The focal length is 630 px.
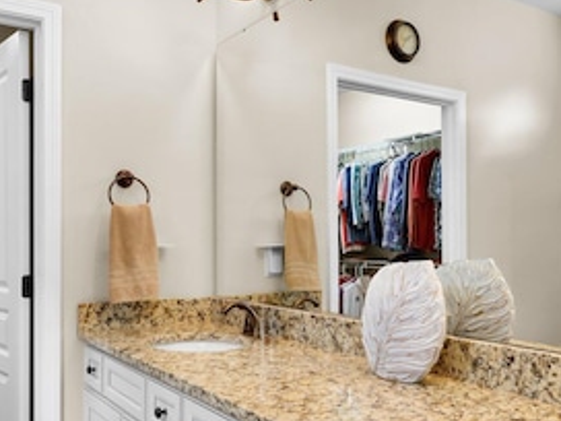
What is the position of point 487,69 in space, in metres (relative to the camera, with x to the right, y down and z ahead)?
(0.51, -0.35, 1.56)

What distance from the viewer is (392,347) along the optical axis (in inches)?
60.8

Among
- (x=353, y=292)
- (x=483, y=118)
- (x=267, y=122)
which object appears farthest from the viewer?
(x=267, y=122)

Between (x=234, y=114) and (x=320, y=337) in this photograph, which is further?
(x=234, y=114)

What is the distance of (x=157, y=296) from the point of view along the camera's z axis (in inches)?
96.9

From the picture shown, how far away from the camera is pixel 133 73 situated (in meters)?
2.51

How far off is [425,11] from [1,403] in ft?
6.94

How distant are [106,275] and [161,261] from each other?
0.23m

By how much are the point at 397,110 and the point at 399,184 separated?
0.71ft

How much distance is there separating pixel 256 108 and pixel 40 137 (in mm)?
797

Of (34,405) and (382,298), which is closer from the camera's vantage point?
(382,298)

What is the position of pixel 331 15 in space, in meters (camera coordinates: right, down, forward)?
(0.17, -0.65, 2.14)

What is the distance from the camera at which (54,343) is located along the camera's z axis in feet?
7.56

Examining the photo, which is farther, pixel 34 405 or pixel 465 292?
pixel 34 405

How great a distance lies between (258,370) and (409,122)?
81 centimetres

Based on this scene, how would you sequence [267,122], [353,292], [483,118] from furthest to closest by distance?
[267,122]
[353,292]
[483,118]

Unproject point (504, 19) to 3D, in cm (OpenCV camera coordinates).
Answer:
(54, -46, 152)

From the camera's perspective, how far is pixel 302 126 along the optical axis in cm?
228

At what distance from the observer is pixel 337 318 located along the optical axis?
2039mm

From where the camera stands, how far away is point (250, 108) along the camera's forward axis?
98.9 inches

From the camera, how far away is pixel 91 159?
240cm

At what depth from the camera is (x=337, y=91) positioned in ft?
6.80

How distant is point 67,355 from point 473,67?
1713mm
